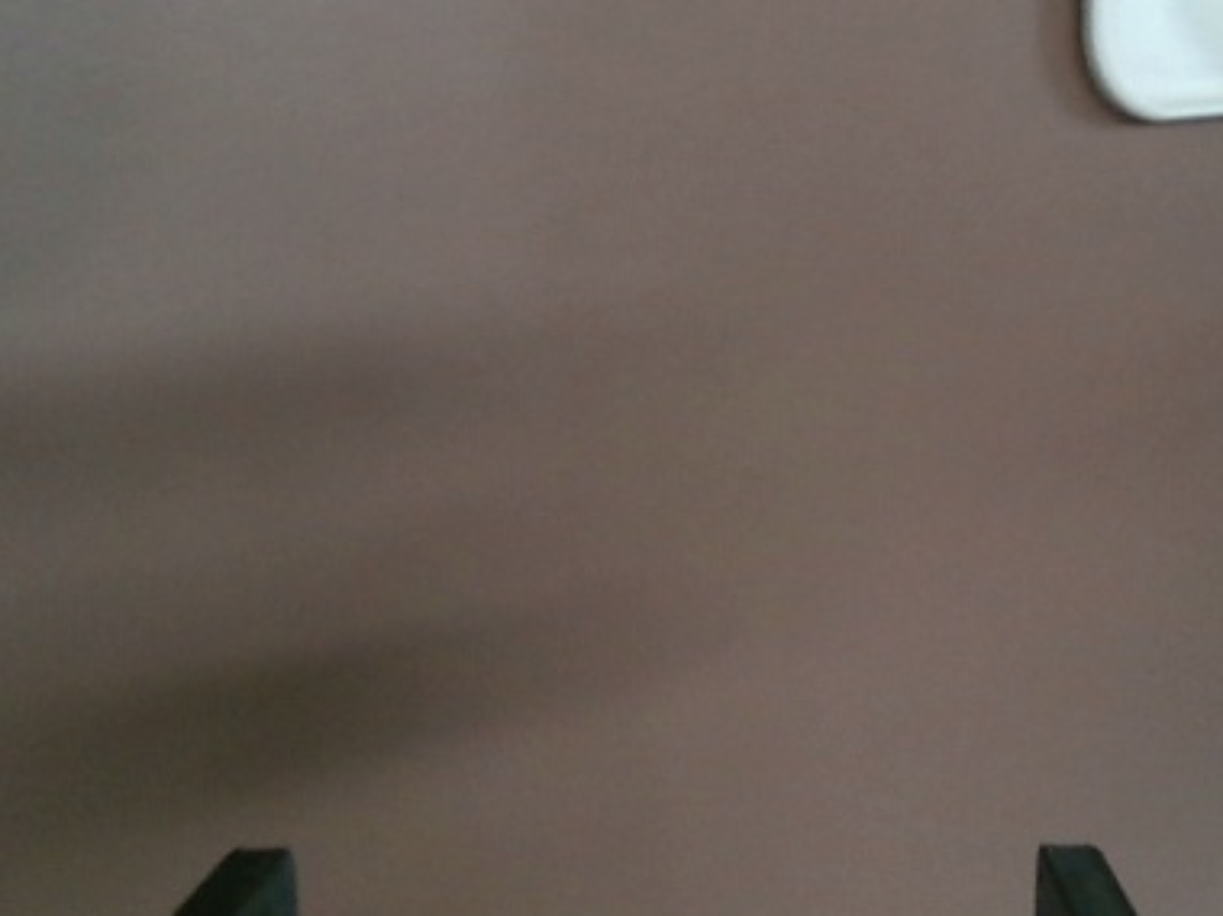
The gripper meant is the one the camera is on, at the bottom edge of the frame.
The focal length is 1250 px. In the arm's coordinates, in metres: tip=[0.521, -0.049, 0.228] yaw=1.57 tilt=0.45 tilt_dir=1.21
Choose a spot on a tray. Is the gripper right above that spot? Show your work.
Tray: pixel (1202, 14)
Going straight down, the gripper lands at: (393, 450)
Error right in the picture ≈ 0.307 m
Error up in the picture ≈ 0.125 m
Picture right, in the arm's axes = (cos(yaw), sin(yaw)) = (cos(1.57), sin(1.57)) = (0.001, 1.000)
Picture up, in the arm's axes = (-sin(yaw), cos(yaw)) = (-1.000, 0.001)
Move = error right × picture right + error up × picture up = 0.307 × (0.001, 1.000) + 0.125 × (-1.000, 0.001) = (-0.125, 0.307) m
Goal = tip + move = (0.521, -0.049) + (-0.125, 0.307) = (0.396, 0.258) m
Length of the move = √((-0.125)² + 0.307²) = 0.331 m
Lined up (within 0.02 m)? 0.331 ≥ 0.02, so no
